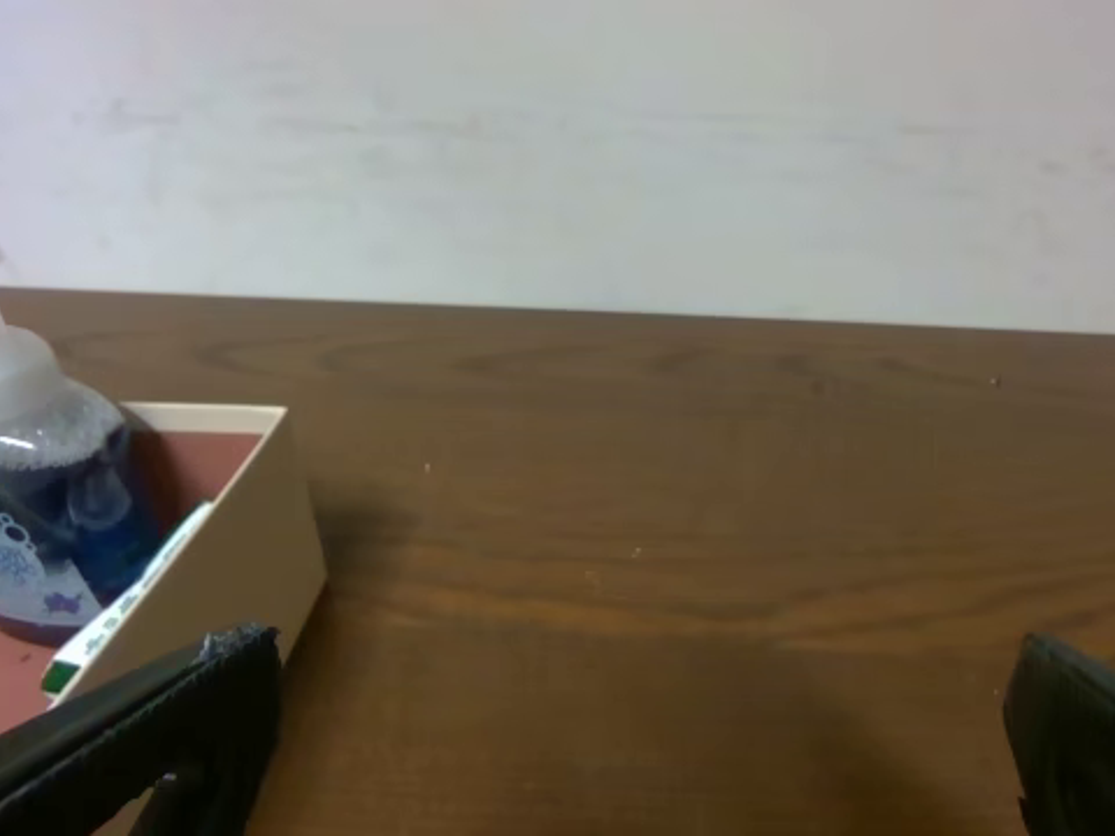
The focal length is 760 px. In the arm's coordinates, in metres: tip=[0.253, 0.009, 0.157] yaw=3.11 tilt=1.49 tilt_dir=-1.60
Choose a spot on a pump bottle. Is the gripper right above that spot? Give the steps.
Pump bottle: at (15, 465)
Going straight down, the gripper lands: below the image
Gap right in the image ≈ -0.212 m
Gap up in the image ≈ 0.144 m
Image right, in the arm's axes = (cos(yaw), sin(yaw)) = (cos(3.11), sin(3.11)) = (-1.000, 0.032)
Image up, in the arm's axes = (-sin(yaw), cos(yaw)) = (-0.032, -1.000)
Move = gap right × image right + gap up × image up = -0.212 × (-1.000, 0.032) + 0.144 × (-0.032, -1.000) = (0.207, -0.151) m
Goal = tip + move = (0.253, 0.009) + (0.207, -0.151) = (0.460, -0.142) m
Distance to move = √(0.207² + (-0.151)²) = 0.256 m
Lined up (within 0.02 m)? 0.256 ≥ 0.02, so no
